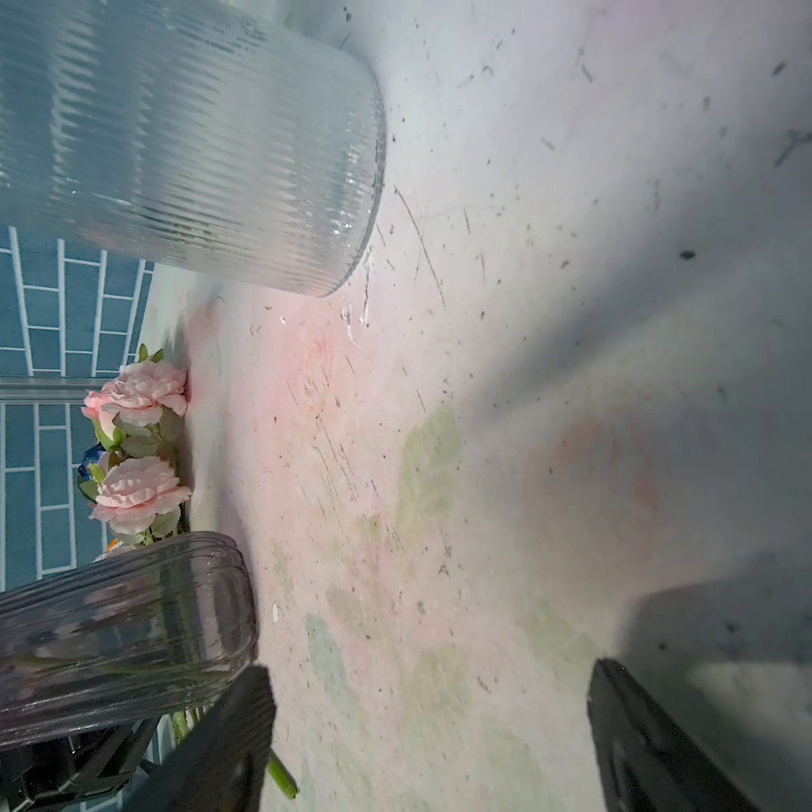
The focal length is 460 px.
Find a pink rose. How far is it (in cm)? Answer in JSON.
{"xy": [139, 494], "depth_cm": 39.7}
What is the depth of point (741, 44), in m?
0.081
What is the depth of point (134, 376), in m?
0.412
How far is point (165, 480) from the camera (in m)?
0.419
